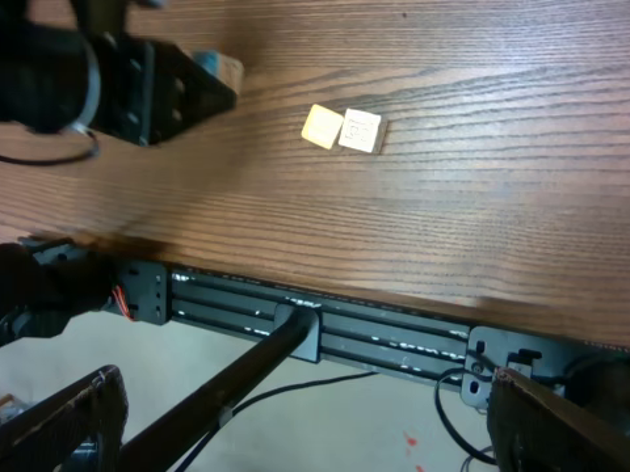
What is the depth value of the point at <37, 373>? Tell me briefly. Relative to the camera, the point at <37, 373> sits at a depth of 2.028 m.
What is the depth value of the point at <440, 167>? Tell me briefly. Relative to the camera, the point at <440, 167> sits at a depth of 0.358 m.
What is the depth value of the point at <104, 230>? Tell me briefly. Relative to the camera, the point at <104, 230> sits at a depth of 0.509 m.
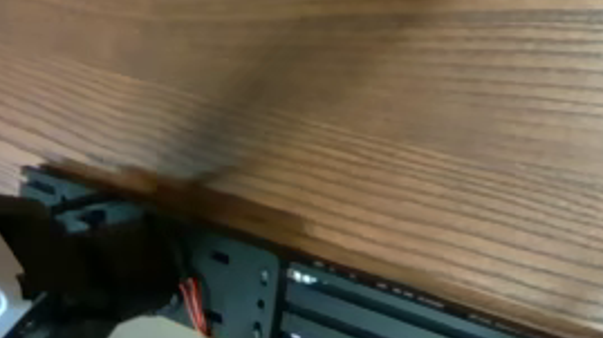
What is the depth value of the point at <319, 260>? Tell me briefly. Relative to the camera, the point at <319, 260> sits at a depth of 0.467 m.
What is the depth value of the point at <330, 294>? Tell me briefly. Relative to the camera, the point at <330, 294> sits at a depth of 0.451 m.
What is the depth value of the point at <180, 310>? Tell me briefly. Relative to the camera, the point at <180, 310> sits at a depth of 0.507 m.
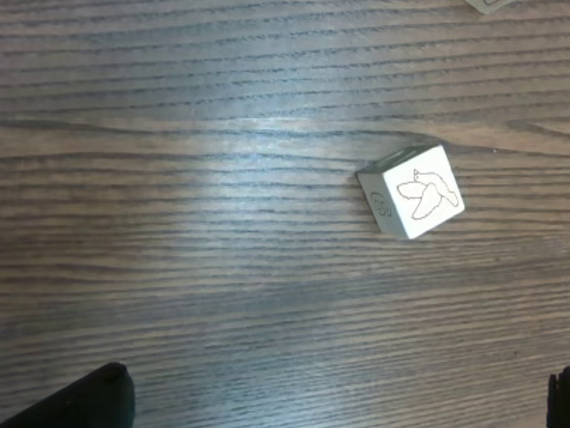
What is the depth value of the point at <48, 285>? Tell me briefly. Relative to the camera, the point at <48, 285> sits at a depth of 0.185 m.
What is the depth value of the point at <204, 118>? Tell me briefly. Relative to the camera, the point at <204, 118> sits at a depth of 0.192 m.
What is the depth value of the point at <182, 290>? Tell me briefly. Relative to the camera, the point at <182, 290> sits at a depth of 0.196 m.
